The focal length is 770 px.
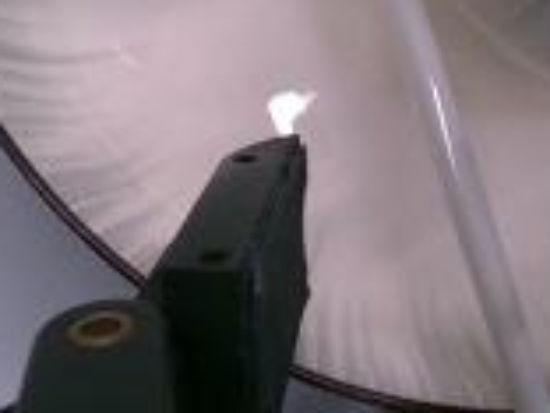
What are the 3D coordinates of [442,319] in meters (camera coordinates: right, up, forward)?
(0.027, -0.018, 0.123)

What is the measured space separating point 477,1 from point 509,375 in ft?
0.178

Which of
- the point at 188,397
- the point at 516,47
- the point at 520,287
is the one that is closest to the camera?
the point at 188,397

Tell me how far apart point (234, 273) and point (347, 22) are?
3.30 inches

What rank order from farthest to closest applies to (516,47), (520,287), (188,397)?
1. (520,287)
2. (516,47)
3. (188,397)

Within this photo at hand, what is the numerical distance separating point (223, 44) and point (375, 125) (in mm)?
31

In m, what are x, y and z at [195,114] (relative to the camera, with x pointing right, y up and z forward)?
(-0.013, 0.016, 0.135)

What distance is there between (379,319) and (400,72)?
0.048m

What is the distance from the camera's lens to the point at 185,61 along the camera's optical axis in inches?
5.39

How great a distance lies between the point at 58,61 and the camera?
0.125m

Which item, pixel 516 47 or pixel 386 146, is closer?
pixel 516 47

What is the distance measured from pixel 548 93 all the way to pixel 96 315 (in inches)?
4.08

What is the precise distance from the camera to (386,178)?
13.5 cm

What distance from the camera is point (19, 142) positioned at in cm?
10.7

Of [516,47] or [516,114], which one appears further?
[516,114]

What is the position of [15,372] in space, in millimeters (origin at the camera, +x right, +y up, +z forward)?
(-41, -26, 130)

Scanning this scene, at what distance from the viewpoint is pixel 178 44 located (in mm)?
138

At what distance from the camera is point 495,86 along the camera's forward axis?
143 millimetres

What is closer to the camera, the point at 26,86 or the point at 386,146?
the point at 26,86

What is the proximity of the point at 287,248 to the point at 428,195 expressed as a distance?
0.052 metres

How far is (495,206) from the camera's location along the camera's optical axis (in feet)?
0.445

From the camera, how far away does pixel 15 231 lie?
0.135 metres

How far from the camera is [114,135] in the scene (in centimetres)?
12.5
